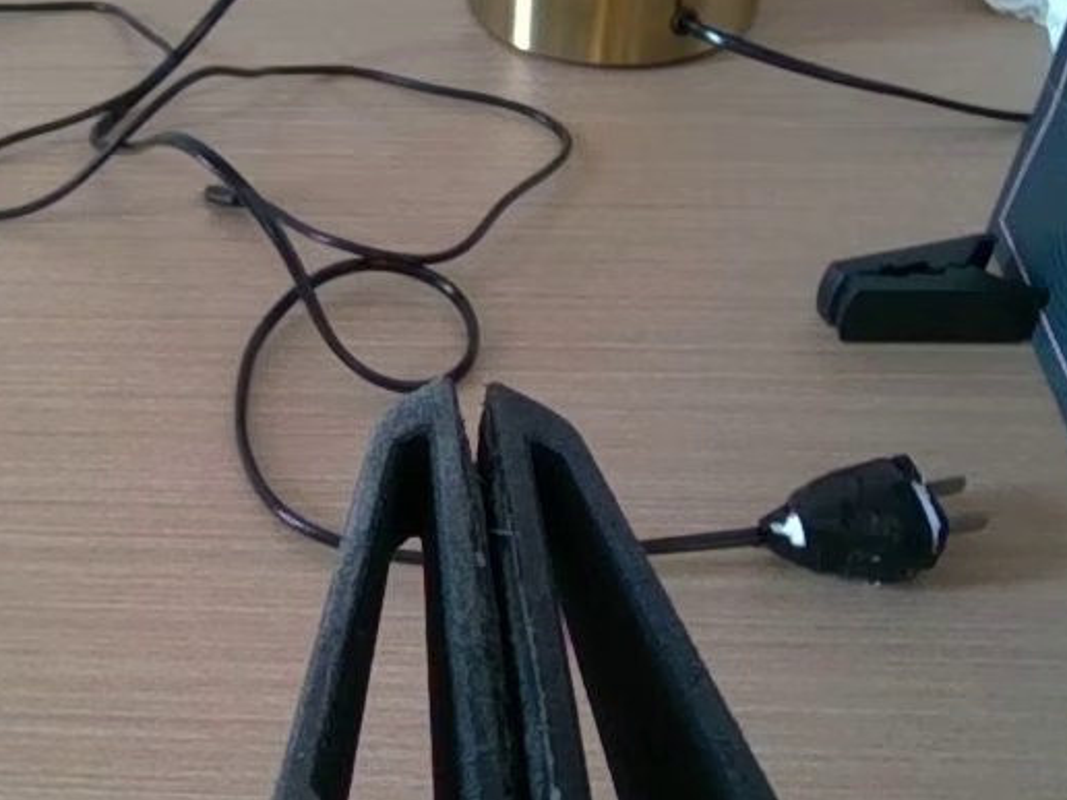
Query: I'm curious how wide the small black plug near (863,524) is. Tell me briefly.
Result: Looks like 4 cm.
